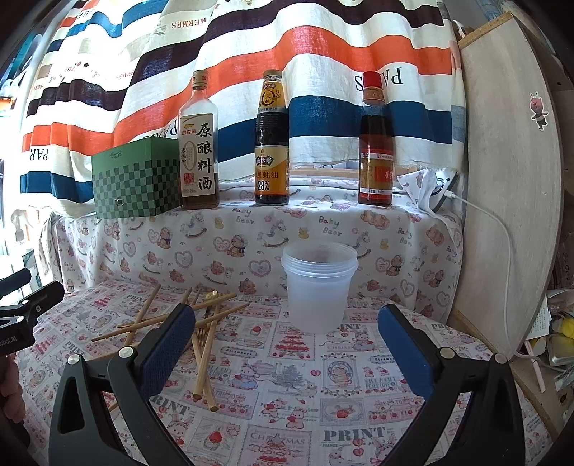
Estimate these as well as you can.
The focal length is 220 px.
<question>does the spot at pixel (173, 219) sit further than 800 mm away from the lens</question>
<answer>no</answer>
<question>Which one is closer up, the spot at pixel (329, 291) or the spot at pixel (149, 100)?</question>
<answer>the spot at pixel (329, 291)</answer>
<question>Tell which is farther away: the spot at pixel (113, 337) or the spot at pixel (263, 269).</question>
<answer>the spot at pixel (263, 269)</answer>
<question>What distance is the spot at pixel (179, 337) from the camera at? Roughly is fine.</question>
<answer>84 mm</answer>
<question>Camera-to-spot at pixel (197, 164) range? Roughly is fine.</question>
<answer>326 mm</answer>
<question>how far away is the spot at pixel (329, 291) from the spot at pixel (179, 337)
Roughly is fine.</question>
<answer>193 mm</answer>
